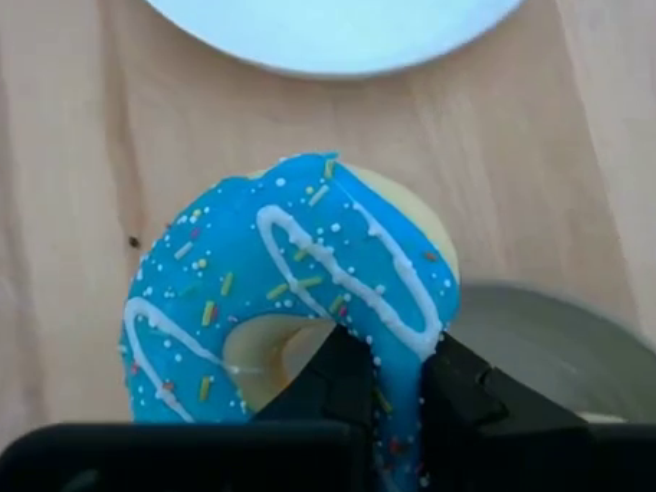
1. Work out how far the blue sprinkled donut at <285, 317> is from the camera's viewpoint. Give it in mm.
87 mm
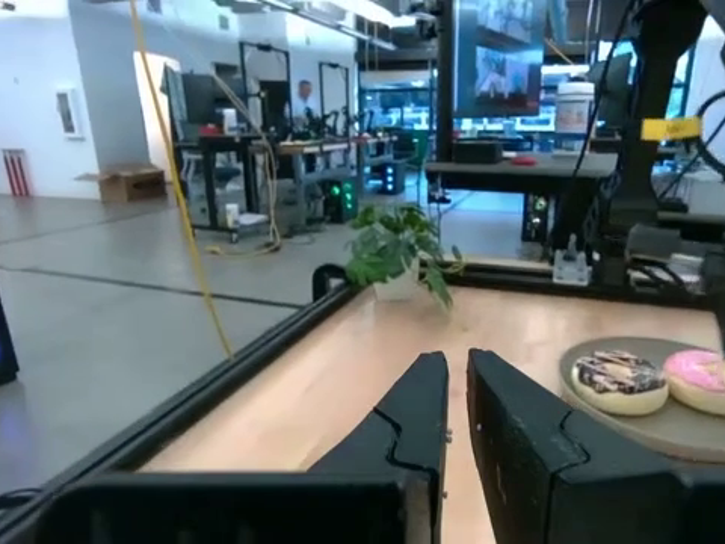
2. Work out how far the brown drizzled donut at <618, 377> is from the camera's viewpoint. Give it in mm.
399 mm
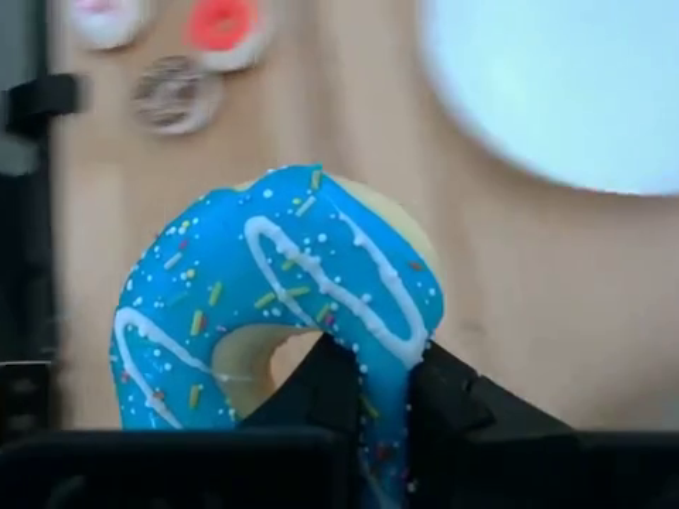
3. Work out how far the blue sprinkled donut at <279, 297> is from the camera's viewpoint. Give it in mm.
84 mm
